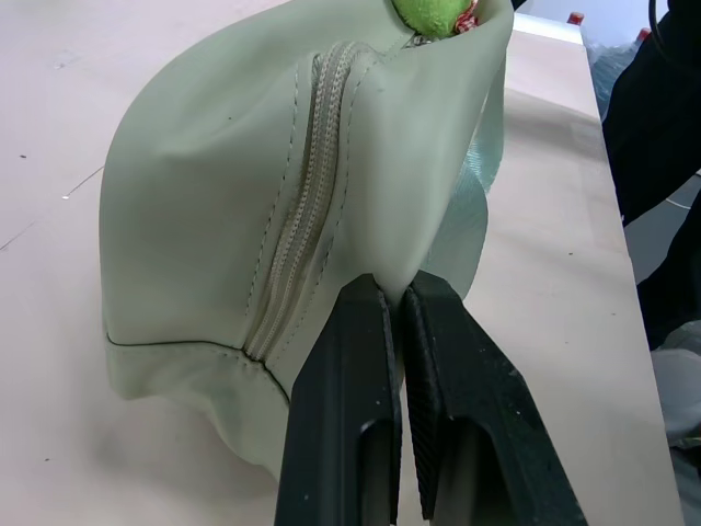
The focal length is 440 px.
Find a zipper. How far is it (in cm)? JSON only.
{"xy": [305, 221], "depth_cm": 10.2}
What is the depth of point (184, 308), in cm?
11.9
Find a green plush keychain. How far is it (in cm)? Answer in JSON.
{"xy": [432, 16], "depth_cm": 14.6}
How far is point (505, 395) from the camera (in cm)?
6.2
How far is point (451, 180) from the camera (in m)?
0.10
